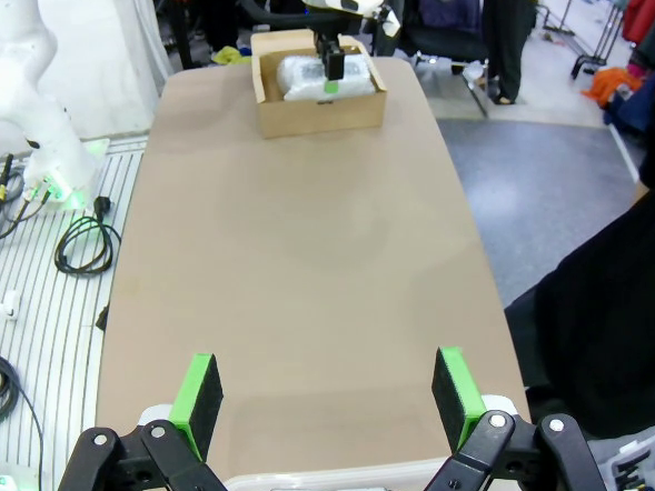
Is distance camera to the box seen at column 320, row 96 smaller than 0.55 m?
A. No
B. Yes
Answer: A
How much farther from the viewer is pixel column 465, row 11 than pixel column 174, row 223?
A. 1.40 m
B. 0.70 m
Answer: A
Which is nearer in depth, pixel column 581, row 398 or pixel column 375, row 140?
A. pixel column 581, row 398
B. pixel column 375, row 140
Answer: A
